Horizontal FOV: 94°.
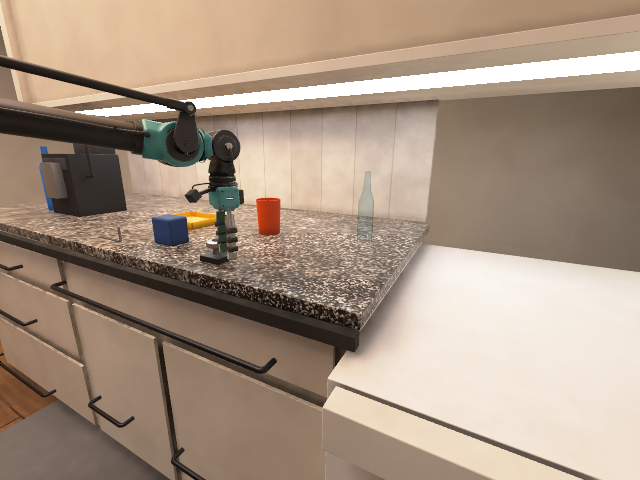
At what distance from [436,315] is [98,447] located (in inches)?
59.91

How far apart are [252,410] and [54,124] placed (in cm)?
75.8

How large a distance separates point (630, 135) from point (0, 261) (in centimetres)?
299.4

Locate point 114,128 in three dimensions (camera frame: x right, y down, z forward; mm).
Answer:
(-372, -202, 543)

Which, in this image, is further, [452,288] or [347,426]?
[452,288]

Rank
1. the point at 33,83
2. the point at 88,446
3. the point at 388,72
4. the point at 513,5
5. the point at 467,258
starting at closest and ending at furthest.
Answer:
1. the point at 513,5
2. the point at 388,72
3. the point at 467,258
4. the point at 88,446
5. the point at 33,83

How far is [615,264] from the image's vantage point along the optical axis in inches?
59.52

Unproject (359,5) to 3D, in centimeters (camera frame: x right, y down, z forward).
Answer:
(10.6, -62.9, 80.3)

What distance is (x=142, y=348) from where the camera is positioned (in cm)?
98.9

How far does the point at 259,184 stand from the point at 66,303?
1021mm

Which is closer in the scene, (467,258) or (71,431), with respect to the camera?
(467,258)

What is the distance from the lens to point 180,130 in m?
0.59

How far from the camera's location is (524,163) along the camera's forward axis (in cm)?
158.7

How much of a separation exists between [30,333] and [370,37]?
2.03m

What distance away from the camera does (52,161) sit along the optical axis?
4.558ft

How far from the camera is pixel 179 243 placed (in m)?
0.98

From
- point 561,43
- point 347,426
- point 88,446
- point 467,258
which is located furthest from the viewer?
point 88,446

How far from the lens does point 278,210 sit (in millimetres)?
1106

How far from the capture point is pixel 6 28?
1559mm

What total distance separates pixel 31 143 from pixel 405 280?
3941mm

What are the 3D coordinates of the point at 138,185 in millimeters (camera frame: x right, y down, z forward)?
(-1356, -407, 2237)

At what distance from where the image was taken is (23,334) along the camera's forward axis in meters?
1.50

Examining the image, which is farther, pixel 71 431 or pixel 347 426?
pixel 71 431
